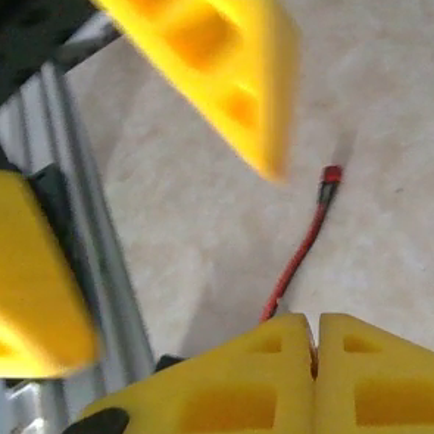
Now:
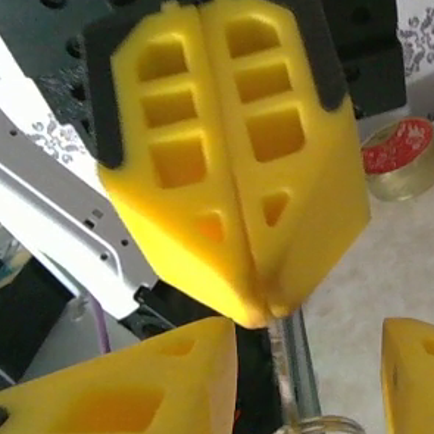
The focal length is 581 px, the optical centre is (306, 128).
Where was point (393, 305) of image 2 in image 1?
[198, 158]
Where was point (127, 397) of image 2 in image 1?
on the gripper
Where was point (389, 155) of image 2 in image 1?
hidden
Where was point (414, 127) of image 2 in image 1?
out of view
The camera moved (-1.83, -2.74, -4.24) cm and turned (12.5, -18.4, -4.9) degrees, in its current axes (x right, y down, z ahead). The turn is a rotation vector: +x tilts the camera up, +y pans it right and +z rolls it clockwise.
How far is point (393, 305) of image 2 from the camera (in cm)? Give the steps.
Match in image 1: (198, 158)
Lens distortion: small
With the camera's turn undone = (198, 158) rotated by (-12.5, 18.4, 4.9) degrees = (379, 287)
Disparity in y = 287 - 305 = -18 px
Pixels from centre = 287 - 128 = 159 px
Depth = (focal length * move down - pixels from centre * move ahead) / disparity = (581 * (-2.74) - 159 * (-4.24)) / (-18) = (-1591.94 - (-674.16)) / (-18) = -917.78 / (-18) = 51.0 cm
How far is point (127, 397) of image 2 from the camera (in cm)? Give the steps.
Match in image 1: it moves with the camera, so can't triangulate
Estimated depth ~ 7.2 cm
